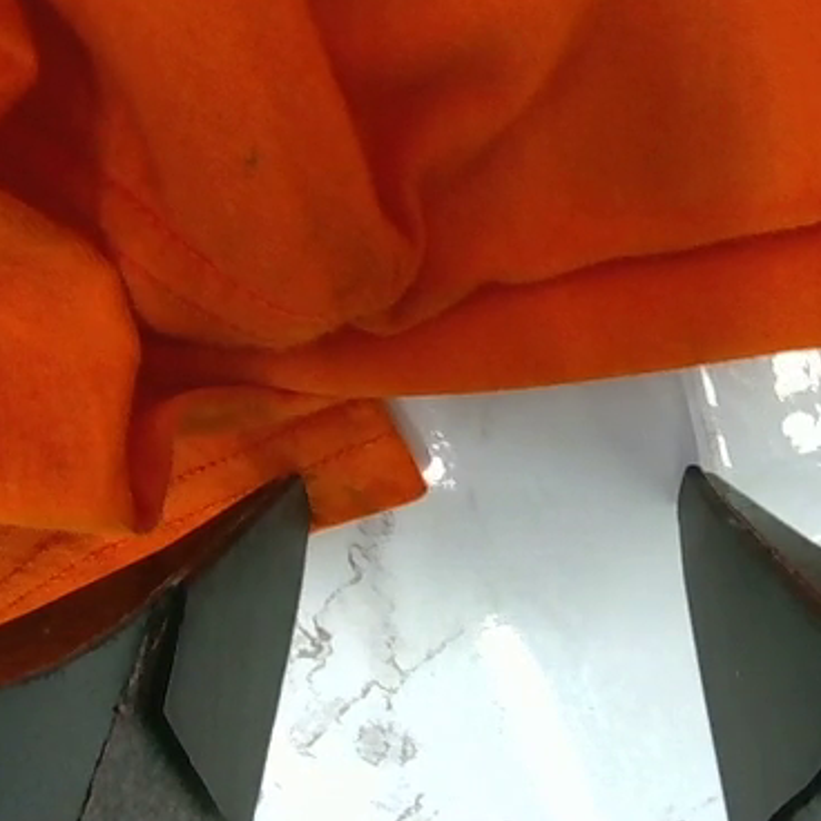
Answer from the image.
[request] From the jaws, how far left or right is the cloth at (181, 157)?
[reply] With respect to the gripper tips, the lateral displacement of the cloth at (181, 157) is 3.3 centimetres to the left.
